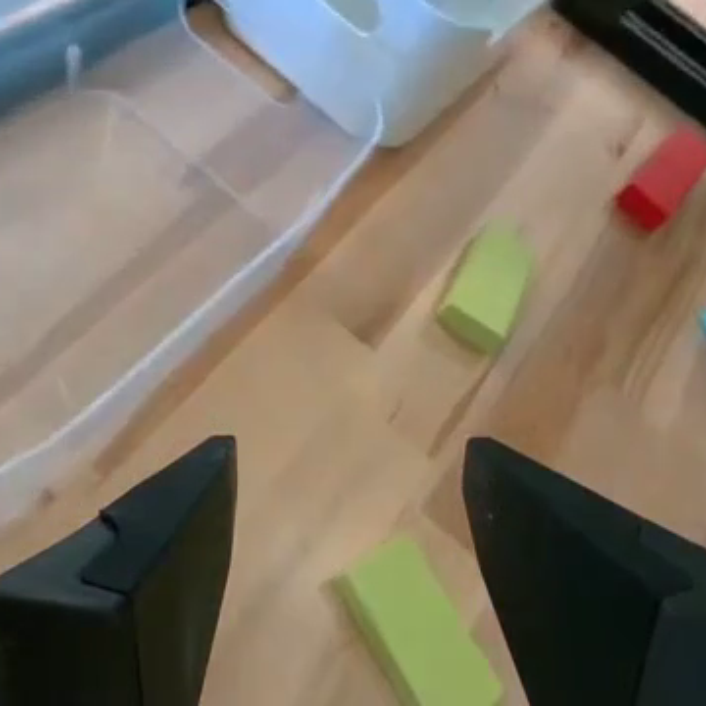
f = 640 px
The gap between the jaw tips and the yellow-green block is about 12 cm.
